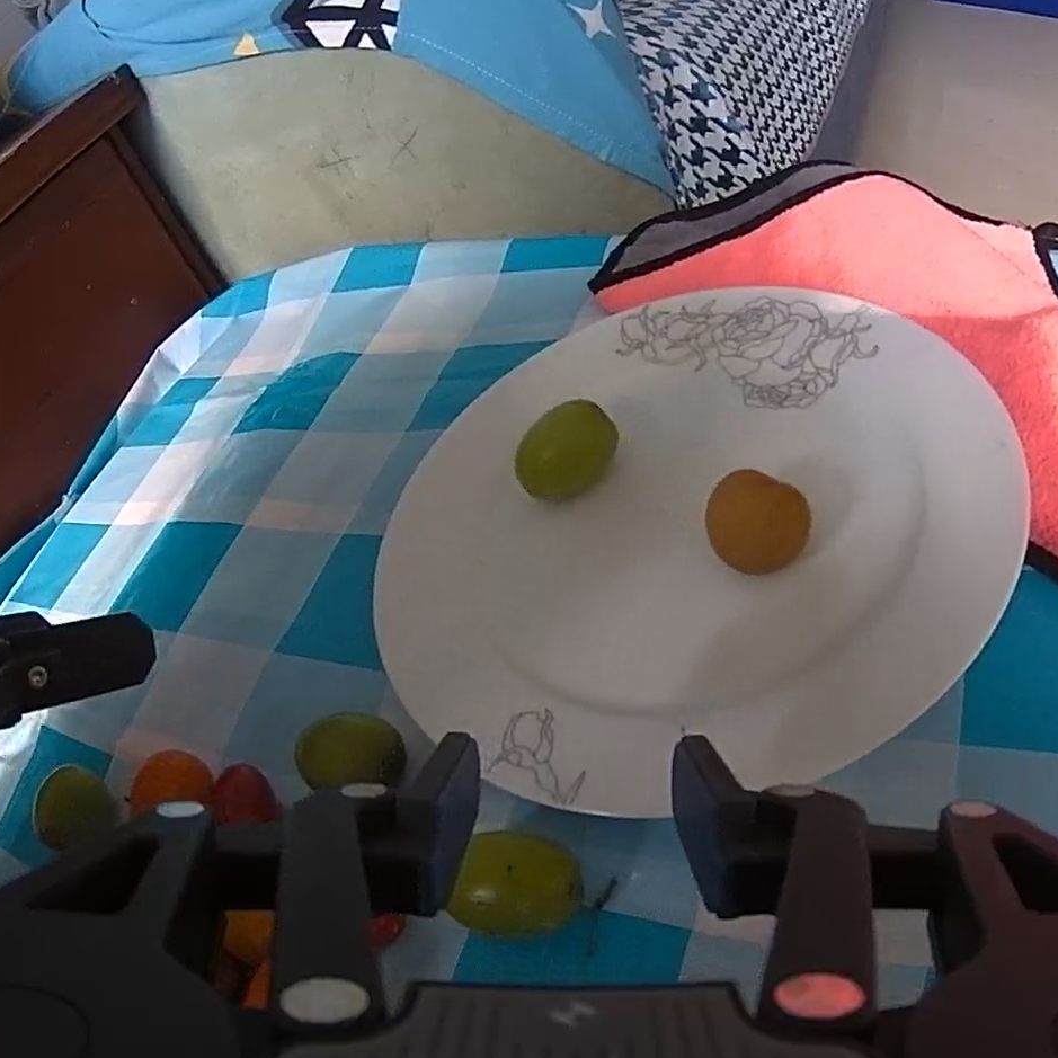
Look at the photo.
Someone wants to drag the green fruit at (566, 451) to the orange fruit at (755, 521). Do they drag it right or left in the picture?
right
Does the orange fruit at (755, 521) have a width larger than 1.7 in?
nope
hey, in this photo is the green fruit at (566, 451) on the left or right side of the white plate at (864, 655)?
left
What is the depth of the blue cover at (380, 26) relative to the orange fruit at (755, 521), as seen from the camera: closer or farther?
farther
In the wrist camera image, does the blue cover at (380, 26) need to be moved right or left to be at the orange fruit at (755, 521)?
right
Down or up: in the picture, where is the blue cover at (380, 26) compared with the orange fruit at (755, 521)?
up
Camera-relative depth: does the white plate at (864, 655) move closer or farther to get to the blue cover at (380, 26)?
farther
